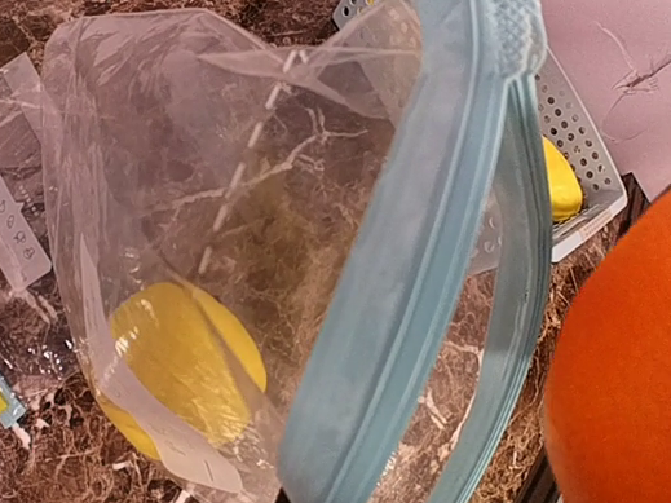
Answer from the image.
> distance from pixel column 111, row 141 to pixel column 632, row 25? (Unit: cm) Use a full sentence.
In the real scene, pixel column 111, row 141 and pixel column 632, row 25 are separated by 65.7 cm, point to point.
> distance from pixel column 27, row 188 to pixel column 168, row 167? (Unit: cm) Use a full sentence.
In the real scene, pixel column 27, row 188 and pixel column 168, row 167 are separated by 9.0 cm, point to point.
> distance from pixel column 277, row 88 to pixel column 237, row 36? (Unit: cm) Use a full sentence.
In the real scene, pixel column 277, row 88 and pixel column 237, row 36 are separated by 5.6 cm, point to point.
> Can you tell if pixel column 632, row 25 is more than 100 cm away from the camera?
nope
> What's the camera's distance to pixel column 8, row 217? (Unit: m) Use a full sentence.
Measured from the camera, pixel column 8, row 217 is 0.207 m away.
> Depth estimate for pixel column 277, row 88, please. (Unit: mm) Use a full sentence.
Pixel column 277, row 88 appears at a camera distance of 305 mm.
